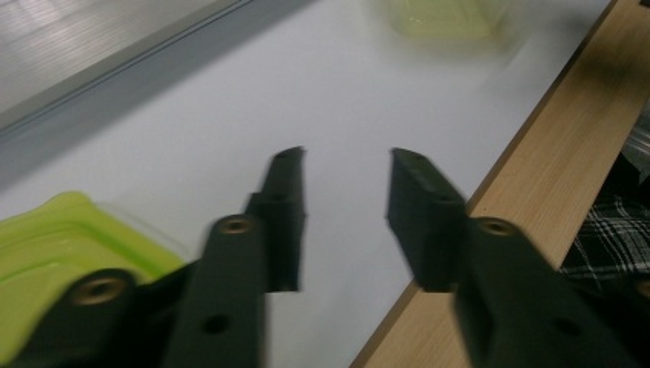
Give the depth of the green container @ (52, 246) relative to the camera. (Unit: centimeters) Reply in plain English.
The camera sees the green container @ (52, 246) at a depth of 17.2 centimeters.
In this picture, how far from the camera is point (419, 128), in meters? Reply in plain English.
The distance between the lens and point (419, 128) is 0.227 meters.
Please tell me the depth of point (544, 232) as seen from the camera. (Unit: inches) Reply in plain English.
The depth of point (544, 232) is 7.3 inches.
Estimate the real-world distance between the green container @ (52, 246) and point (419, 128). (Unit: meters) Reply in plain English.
Measured point to point, the green container @ (52, 246) and point (419, 128) are 0.225 meters apart.
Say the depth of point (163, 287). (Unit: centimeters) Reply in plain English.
Looking through the camera, point (163, 287) is about 6.9 centimeters away.
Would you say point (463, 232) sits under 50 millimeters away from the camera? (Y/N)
N
